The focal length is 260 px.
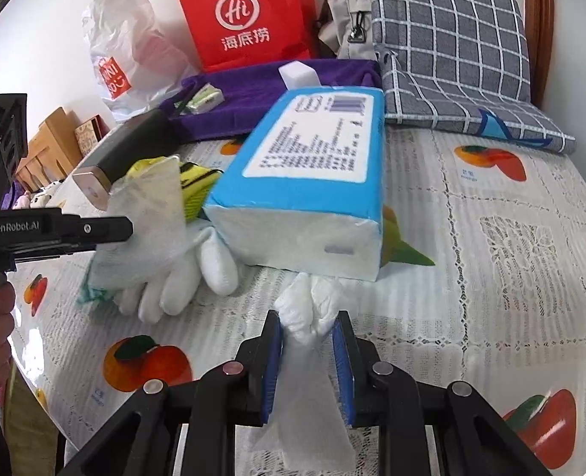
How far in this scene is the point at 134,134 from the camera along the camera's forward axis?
24.1cm

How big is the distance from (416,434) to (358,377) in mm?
27

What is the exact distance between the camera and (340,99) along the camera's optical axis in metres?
0.179

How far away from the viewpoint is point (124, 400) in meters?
0.122

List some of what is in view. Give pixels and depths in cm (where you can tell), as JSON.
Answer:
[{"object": "pouch", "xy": [148, 213], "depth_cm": 16.8}, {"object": "white plastic bag", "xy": [127, 60], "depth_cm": 34.5}, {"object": "red bag", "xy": [251, 13]}, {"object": "blue tissue pack", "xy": [306, 175], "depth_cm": 12.6}, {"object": "grey checked cushion", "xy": [451, 43]}, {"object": "crumpled white tissue", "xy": [308, 307], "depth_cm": 11.4}]

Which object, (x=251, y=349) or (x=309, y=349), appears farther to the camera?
(x=309, y=349)

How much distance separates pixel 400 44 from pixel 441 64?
6.6cm

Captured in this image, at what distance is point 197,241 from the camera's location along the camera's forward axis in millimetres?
156

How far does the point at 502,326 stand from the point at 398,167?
0.497 feet

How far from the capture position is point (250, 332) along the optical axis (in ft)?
0.465

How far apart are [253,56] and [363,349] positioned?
1.681 feet

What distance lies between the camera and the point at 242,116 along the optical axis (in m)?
0.259

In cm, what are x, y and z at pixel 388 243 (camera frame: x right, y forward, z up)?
(6.1, 16.2, -0.3)

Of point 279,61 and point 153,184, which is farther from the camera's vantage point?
point 279,61

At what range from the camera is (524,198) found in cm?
16.3

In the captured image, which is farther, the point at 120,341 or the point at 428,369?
the point at 120,341

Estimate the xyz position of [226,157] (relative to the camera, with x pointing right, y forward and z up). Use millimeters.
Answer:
(-71, 265, 86)

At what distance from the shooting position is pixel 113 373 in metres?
0.135
